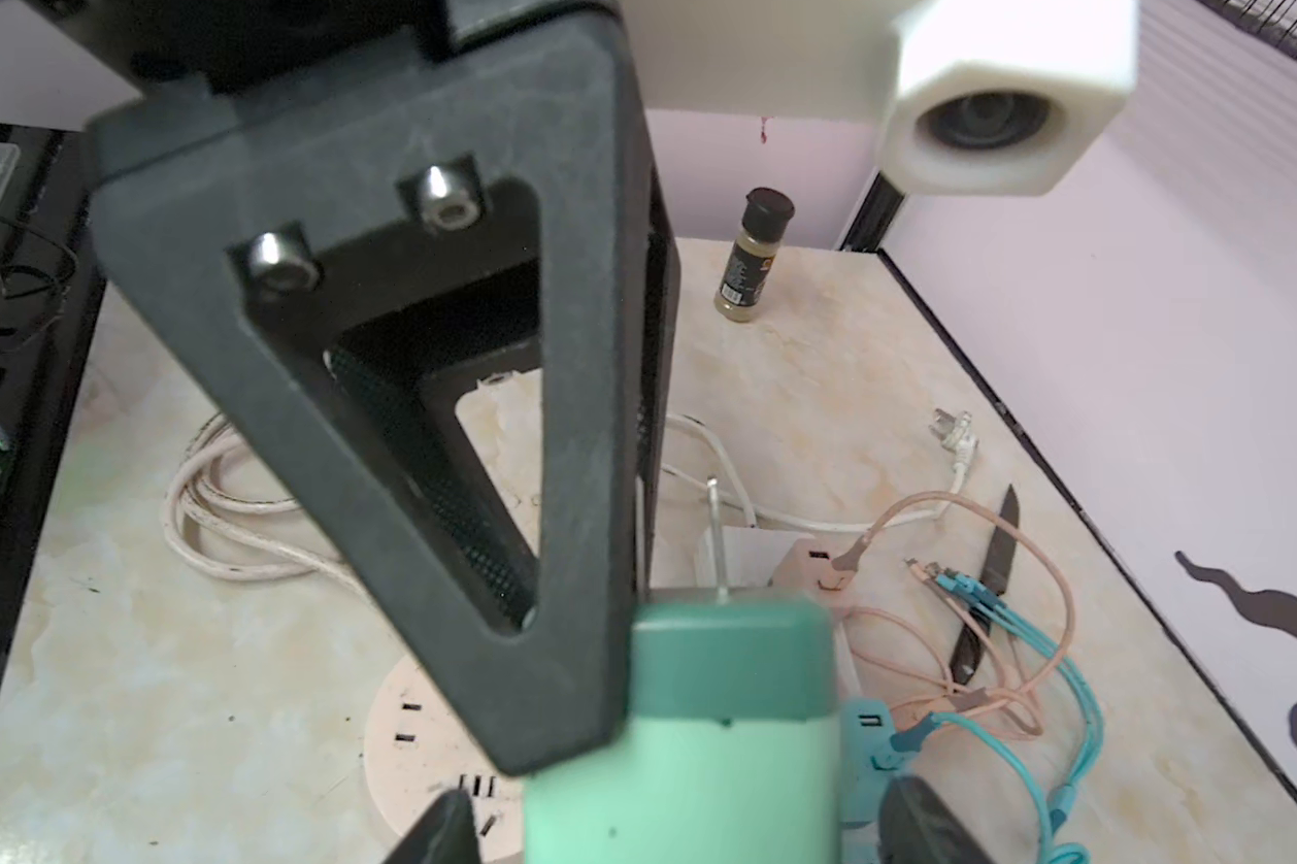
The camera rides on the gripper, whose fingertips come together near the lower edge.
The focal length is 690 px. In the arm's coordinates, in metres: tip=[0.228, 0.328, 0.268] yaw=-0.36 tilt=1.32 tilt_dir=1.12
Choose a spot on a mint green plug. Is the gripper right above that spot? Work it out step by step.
Mint green plug: at (683, 830)
Where the gripper would land: (686, 826)
Gap right in the image ~ -0.005 m
Gap up in the image ~ -0.006 m
Image right, in the arm's axes = (cos(yaw), sin(yaw)) = (cos(-0.36), sin(-0.36)) = (0.936, -0.352)
Image up, in the arm's axes = (-sin(yaw), cos(yaw)) = (0.352, 0.936)
Move = gap right * image right + gap up * image up = -0.005 * (0.936, -0.352) + (-0.006) * (0.352, 0.936) = (-0.007, -0.004) m
Target = tip + move = (0.228, 0.328) + (-0.007, -0.004) = (0.221, 0.324) m
Length of the move = sqrt((-0.007)**2 + (-0.004)**2) = 0.008 m
Lined up (within 0.02 m)? 0.008 < 0.02, so yes
